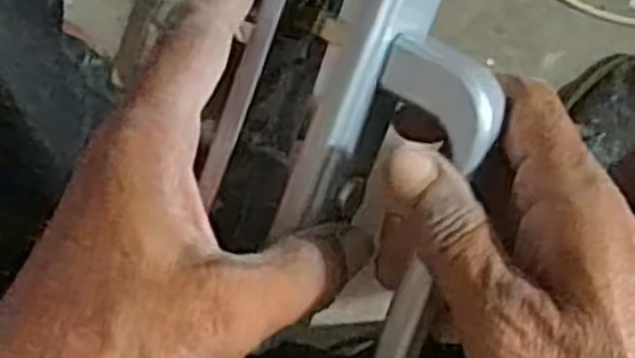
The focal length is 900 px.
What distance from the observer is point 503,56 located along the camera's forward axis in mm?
865

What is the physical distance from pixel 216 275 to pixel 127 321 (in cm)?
2.7

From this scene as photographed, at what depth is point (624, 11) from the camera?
851mm

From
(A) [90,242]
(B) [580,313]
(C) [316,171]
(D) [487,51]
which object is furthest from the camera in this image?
(D) [487,51]

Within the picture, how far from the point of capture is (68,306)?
0.867 ft

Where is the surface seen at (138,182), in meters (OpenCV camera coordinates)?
(-0.052, 0.001, 0.275)

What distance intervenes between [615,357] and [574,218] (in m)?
0.040

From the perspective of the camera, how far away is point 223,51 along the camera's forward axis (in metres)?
0.294

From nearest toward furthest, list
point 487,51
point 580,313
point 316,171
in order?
1. point 580,313
2. point 316,171
3. point 487,51

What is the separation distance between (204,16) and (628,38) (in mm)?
664

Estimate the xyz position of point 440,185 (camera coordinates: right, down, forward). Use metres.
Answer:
(0.038, 0.002, 0.274)

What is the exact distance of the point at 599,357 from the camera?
9.60 inches

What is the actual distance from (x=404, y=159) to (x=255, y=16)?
0.241 feet

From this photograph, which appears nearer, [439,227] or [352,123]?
[439,227]

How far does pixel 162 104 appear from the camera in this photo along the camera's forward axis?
0.283 meters

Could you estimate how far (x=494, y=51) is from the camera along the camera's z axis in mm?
858

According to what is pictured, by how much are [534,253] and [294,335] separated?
0.506 feet

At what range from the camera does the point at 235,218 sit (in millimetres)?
353

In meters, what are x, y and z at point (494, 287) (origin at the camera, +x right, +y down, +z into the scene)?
(0.050, 0.031, 0.254)

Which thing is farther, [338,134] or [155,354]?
[338,134]

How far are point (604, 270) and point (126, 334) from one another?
135 millimetres

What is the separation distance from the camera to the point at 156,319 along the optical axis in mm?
262

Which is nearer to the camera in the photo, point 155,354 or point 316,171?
point 155,354
